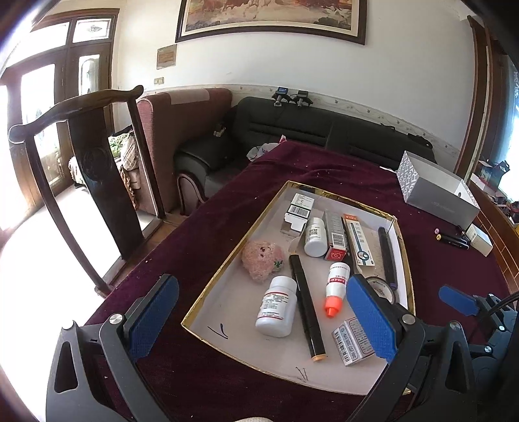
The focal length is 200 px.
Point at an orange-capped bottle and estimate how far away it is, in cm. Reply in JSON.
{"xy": [336, 287], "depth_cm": 20.3}
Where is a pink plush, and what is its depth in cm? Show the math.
Position in the image: (261, 260)
Edges: (247, 242), (274, 272)
Span in pixels = sqrt((274 - 247)**2 + (272 - 242)**2) = 40 px
True span ~ 4.8 cm
Distance = focal length * true span / span in pixels = 200 * 4.8 / 40 = 24.0 cm
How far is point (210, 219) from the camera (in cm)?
30.3
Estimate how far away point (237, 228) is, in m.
0.29
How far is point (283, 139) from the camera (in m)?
1.19
